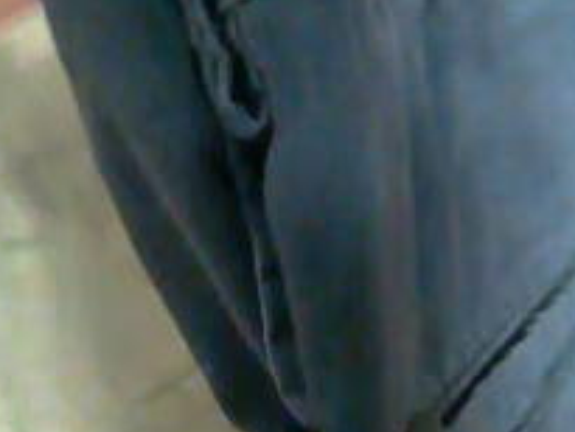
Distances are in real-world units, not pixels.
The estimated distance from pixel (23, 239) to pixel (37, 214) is 0.3 inches.
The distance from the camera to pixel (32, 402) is 8.6 inches.
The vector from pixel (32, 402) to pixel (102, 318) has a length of 1.0 inches.
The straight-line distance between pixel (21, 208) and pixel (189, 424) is 2.6 inches.
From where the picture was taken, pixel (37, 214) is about 8.8 inches away.
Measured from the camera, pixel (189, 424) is 8.8 inches away.
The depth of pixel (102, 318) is 8.8 inches.
